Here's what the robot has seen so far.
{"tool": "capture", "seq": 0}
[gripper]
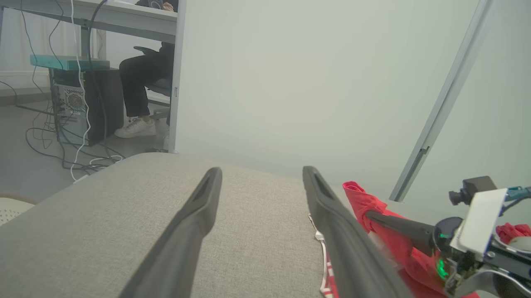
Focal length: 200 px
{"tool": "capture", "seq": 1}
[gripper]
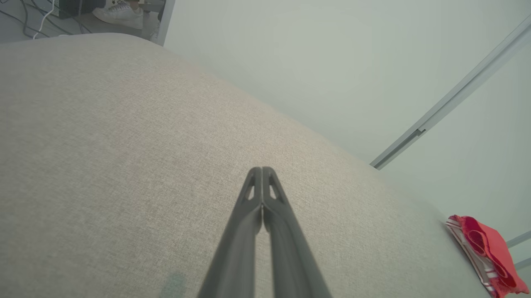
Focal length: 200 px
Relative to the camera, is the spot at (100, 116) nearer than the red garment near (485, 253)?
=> Yes.
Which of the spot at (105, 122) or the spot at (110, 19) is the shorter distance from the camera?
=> spot at (105, 122)
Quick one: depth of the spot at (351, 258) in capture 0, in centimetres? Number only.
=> 6.0
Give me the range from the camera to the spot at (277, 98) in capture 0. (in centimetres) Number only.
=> 73.9
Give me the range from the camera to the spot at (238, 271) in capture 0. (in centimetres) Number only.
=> 25.4
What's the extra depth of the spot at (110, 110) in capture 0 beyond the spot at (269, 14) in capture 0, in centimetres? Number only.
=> 72.9
